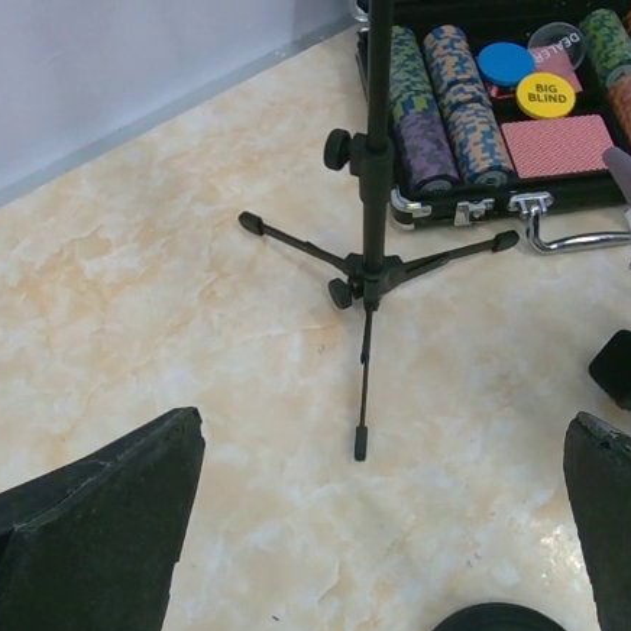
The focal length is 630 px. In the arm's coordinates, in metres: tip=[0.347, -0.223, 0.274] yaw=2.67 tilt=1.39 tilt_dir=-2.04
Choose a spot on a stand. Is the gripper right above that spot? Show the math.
Stand: at (377, 274)
Going straight down, the gripper lands at: (377, 595)
Gap right in the picture ≈ -0.001 m
Gap up in the picture ≈ 0.196 m
Picture right, in the arm's axes = (cos(yaw), sin(yaw)) = (cos(2.67), sin(2.67)) = (-0.891, 0.454)
Picture up, in the arm's axes = (-sin(yaw), cos(yaw)) = (-0.454, -0.891)
Move = gap right × picture right + gap up × picture up = -0.001 × (-0.891, 0.454) + 0.196 × (-0.454, -0.891) = (-0.088, -0.175) m
New position = tip + move = (0.347, -0.223) + (-0.088, -0.175) = (0.259, -0.398) m
Length of the move = √((-0.088)² + (-0.175)²) = 0.196 m
Lined up (within 0.02 m)? 0.196 ≥ 0.02, so no
